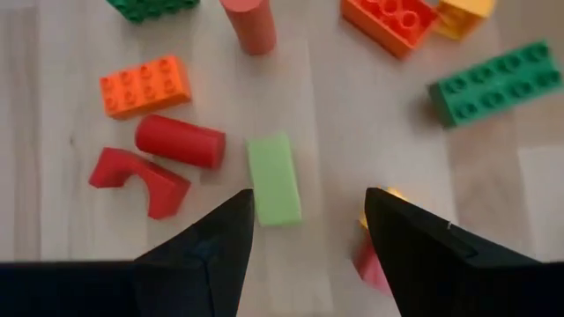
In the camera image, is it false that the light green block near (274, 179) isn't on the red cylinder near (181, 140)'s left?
No

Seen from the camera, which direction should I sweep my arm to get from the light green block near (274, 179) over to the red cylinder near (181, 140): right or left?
Left

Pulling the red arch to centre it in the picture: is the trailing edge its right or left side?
Left

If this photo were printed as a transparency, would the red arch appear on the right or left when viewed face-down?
Right

